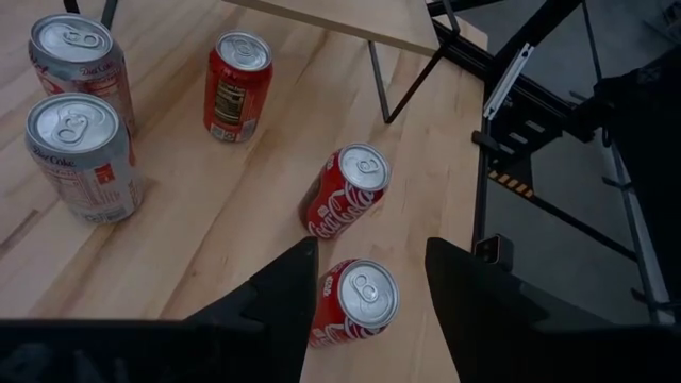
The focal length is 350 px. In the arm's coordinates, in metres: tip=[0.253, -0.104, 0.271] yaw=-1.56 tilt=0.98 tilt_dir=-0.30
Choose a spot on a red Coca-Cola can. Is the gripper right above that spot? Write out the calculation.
Red Coca-Cola can: pixel (351, 182)
Spot straight below the gripper: (231, 357)
Offset right in the picture ≈ 0.064 m
Offset up in the picture ≈ 0.137 m
Picture right, in the arm's axes = (cos(yaw), sin(yaw)) = (cos(-1.56), sin(-1.56)) = (0.011, -1.000)
Picture up, in the arm's axes = (-sin(yaw), cos(yaw)) = (1.000, 0.011)
Move = offset right × picture right + offset up × picture up = 0.064 × (0.011, -1.000) + 0.137 × (1.000, 0.011) = (0.138, -0.062) m
New position = tip + move = (0.253, -0.104) + (0.138, -0.062) = (0.391, -0.166) m
Distance to move = √(0.138² + (-0.062)²) = 0.151 m
Lined up (within 0.02 m)? 0.151 ≥ 0.02, so no
